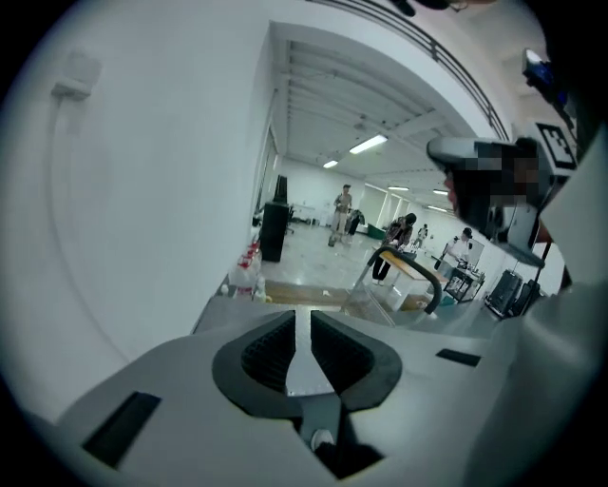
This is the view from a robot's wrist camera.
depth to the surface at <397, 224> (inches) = 91
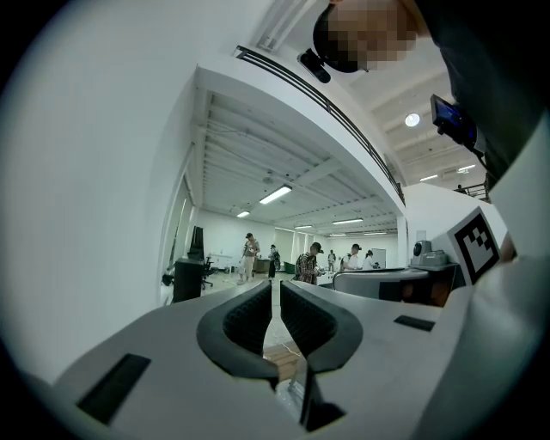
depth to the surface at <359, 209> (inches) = 146
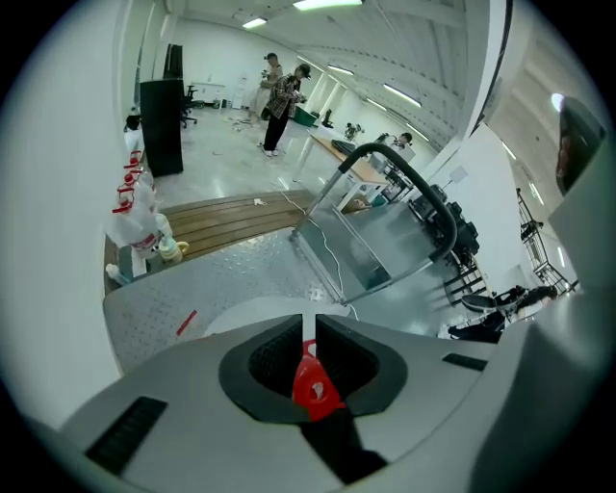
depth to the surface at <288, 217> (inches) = 59
